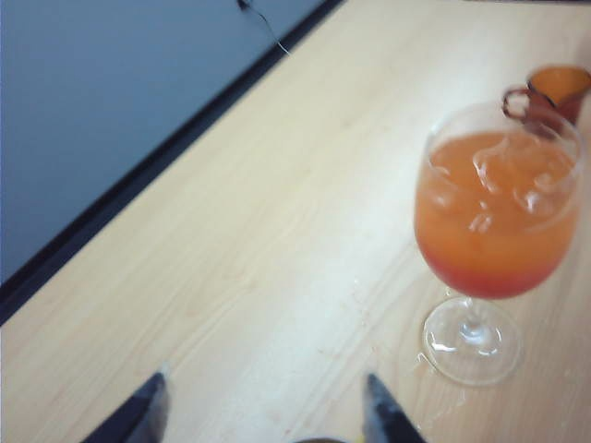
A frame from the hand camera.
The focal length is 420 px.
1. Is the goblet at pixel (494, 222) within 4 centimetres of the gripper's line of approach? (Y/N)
N.
